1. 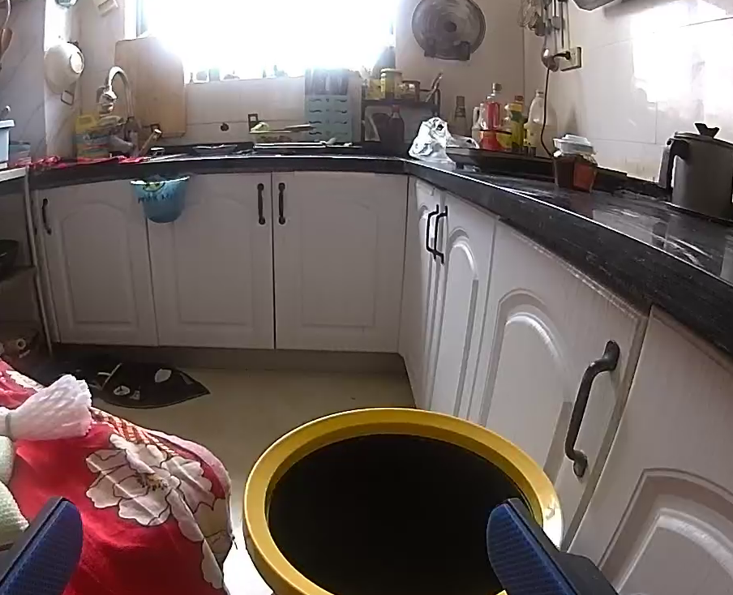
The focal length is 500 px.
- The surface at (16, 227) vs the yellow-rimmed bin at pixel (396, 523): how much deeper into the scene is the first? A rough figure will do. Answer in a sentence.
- The surface at (16, 227) is 3 feet farther back.
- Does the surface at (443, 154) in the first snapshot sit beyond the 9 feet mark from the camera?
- No
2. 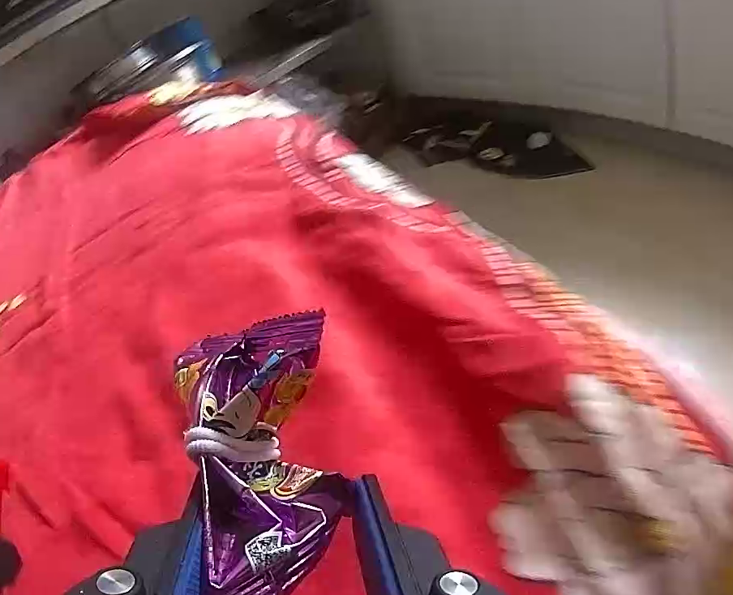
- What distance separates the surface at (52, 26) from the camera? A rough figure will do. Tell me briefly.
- Somewhere near 2 feet.
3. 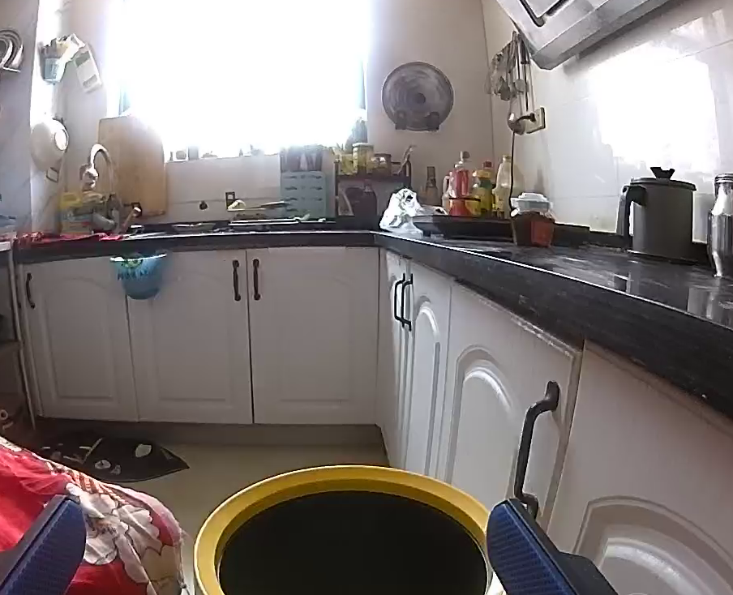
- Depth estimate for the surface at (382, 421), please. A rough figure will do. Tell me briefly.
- Looks like 5 feet.
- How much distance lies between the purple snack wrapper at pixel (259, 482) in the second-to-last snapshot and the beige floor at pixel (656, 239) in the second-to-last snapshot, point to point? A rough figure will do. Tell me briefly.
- Just about 4 feet.
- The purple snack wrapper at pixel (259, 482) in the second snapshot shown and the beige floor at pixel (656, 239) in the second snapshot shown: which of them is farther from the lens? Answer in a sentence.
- The beige floor is further away.
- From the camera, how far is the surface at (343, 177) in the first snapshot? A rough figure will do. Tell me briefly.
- About 5 feet.
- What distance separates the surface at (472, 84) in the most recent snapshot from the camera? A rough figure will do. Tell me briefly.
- Around 7 feet.
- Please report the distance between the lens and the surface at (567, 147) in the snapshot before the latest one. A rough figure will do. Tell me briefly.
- About 4 feet.
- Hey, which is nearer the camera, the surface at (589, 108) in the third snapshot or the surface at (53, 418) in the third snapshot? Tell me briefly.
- The surface at (589, 108) in the third snapshot, I think.
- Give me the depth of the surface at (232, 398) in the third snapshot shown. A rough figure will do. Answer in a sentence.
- I'd say 5 feet.
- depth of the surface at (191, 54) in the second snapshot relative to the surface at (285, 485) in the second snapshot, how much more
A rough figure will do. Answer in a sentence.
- It's 3 feet deeper.
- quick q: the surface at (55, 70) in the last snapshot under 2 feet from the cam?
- No
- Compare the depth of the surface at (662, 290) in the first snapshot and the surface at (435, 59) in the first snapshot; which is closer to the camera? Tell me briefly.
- The surface at (662, 290) in the first snapshot, I think.
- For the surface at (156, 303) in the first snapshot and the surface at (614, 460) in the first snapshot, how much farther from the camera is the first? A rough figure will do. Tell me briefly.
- 4 feet, approximately.
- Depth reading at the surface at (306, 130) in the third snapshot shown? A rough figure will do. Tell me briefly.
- Maybe 7 feet.
